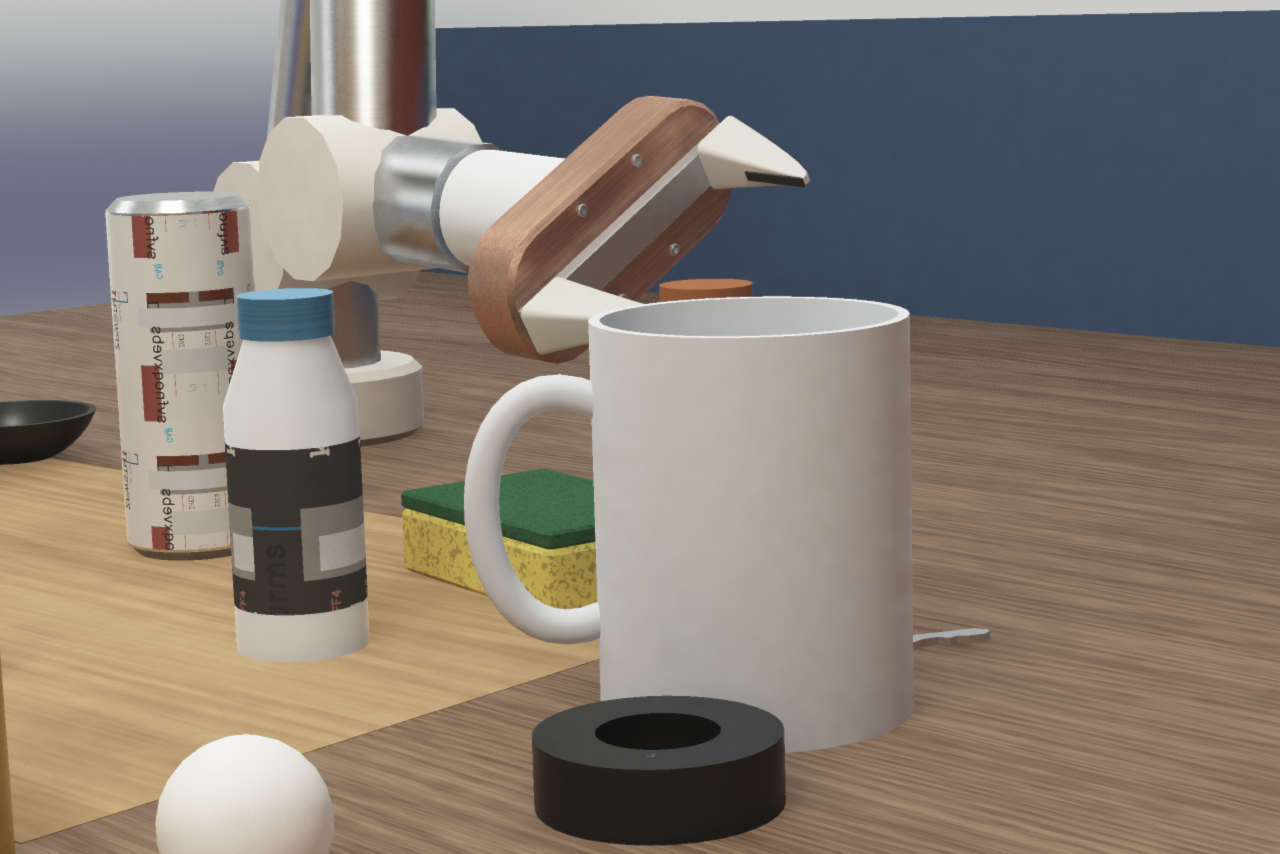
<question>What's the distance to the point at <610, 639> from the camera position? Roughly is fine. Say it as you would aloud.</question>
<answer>Six hundred eighty-three millimetres</answer>
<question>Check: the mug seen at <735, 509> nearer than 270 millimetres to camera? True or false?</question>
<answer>False</answer>
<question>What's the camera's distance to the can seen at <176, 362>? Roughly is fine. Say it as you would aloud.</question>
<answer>Eight hundred ninety-eight millimetres</answer>
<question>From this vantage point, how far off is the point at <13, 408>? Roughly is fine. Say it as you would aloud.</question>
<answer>One thousand one hundred seventy-three millimetres</answer>
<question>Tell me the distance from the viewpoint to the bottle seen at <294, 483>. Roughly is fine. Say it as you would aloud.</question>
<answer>Seven hundred fifty-eight millimetres</answer>
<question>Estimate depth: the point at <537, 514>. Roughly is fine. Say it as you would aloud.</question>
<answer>Eight hundred thirty-five millimetres</answer>
